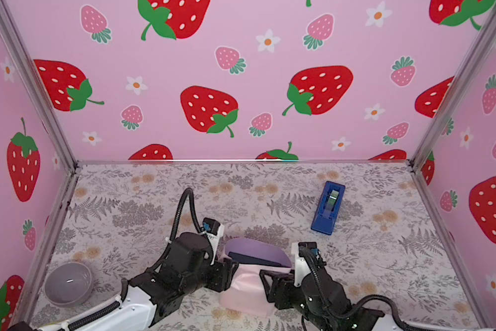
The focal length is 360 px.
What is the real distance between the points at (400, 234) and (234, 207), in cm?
49.2
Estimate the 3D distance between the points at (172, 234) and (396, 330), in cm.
40.3
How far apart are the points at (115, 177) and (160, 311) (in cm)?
69.4
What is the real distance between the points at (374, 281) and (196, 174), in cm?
62.5
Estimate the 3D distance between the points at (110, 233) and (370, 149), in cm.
89.7
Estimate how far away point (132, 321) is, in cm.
56.3
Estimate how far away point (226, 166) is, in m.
1.231
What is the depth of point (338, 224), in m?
1.086
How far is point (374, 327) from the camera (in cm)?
61.0
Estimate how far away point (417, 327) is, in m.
0.550
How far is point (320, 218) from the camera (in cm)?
102.6
